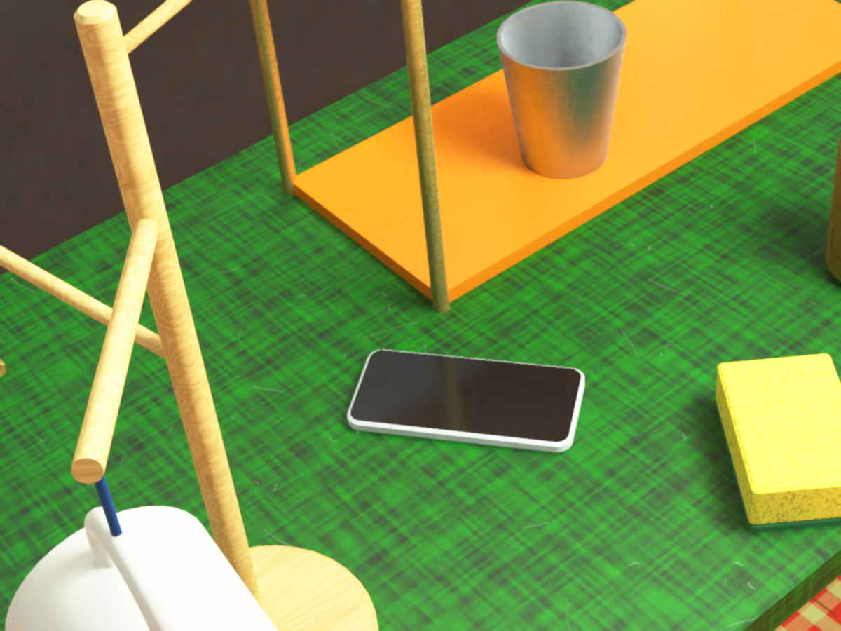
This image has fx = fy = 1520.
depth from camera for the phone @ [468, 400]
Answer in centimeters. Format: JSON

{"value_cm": 94.4}

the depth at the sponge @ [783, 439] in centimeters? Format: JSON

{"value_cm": 86.0}

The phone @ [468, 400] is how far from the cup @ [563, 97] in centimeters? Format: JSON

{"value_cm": 23.4}

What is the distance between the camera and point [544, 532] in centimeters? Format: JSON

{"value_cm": 87.1}

